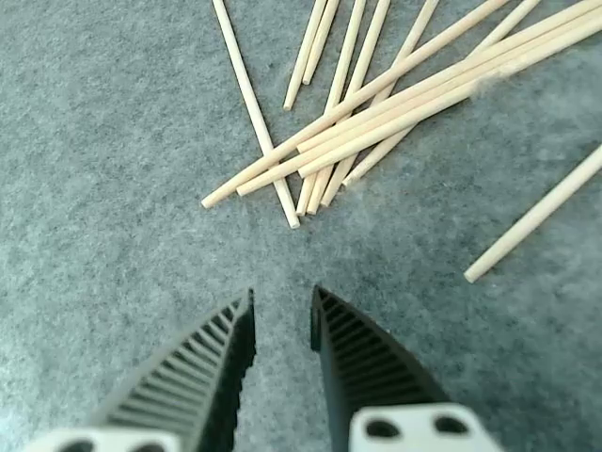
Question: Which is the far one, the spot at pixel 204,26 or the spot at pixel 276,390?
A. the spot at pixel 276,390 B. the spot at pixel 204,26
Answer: B.

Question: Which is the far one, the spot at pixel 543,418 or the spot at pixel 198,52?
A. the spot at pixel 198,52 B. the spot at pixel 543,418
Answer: A.

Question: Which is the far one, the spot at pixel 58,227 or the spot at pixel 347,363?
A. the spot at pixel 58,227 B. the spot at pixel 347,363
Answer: A.

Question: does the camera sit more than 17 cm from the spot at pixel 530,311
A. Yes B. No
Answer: B.

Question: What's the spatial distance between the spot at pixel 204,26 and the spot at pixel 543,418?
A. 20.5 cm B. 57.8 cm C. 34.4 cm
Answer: A.

